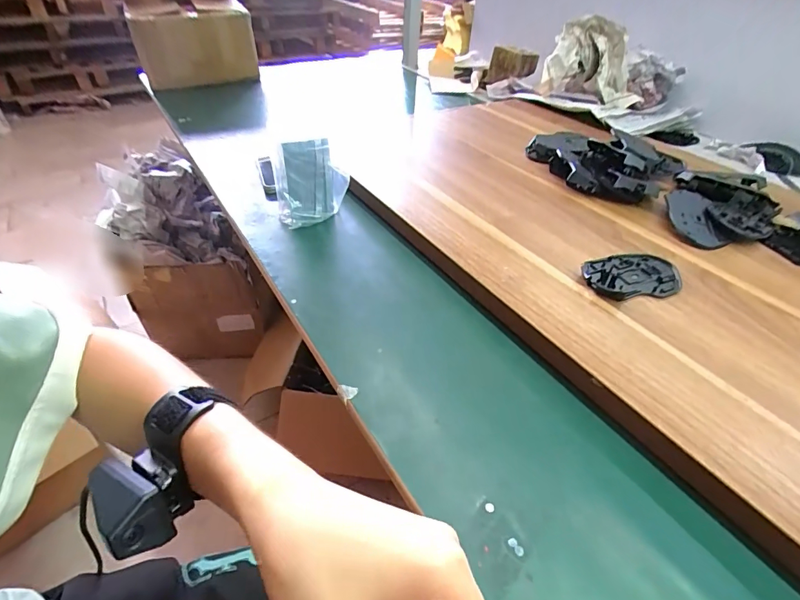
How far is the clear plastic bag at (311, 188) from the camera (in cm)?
57.4
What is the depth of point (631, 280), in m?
0.461
